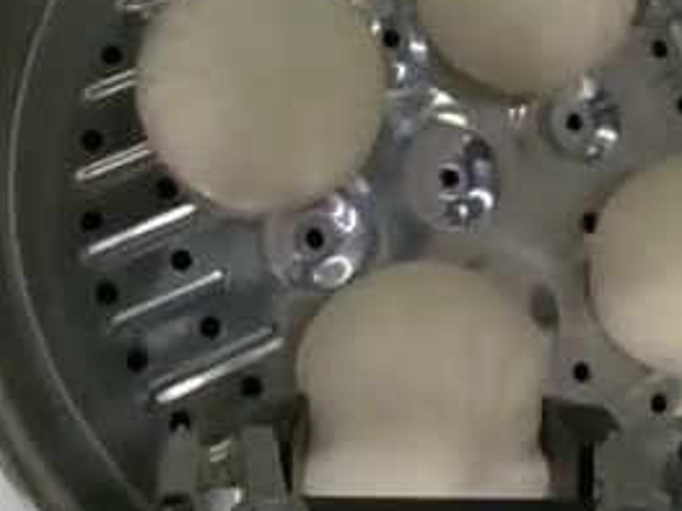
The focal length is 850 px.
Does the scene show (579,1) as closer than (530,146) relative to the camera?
Yes

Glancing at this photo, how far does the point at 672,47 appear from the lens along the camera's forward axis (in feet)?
0.995

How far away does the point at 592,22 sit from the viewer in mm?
262

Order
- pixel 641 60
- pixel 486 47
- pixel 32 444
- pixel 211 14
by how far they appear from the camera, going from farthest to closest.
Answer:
pixel 641 60
pixel 486 47
pixel 211 14
pixel 32 444

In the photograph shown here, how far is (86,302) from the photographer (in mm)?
266

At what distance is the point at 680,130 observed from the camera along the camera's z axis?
0.981 feet

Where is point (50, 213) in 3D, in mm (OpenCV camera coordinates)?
(-87, -13, 261)

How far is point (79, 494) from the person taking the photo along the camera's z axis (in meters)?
0.223

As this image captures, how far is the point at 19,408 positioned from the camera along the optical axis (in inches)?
8.11

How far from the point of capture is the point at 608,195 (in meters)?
0.293

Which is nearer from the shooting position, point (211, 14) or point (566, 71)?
point (211, 14)

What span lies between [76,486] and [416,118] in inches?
6.08

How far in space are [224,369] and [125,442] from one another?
36mm

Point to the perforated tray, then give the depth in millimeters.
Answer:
[442, 188], 287 millimeters

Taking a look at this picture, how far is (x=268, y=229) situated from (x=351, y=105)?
0.183 ft

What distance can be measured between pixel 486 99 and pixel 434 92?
1.9cm

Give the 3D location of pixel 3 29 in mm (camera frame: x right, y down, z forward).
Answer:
(-90, -60, 229)

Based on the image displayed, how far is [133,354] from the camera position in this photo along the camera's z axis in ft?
0.893
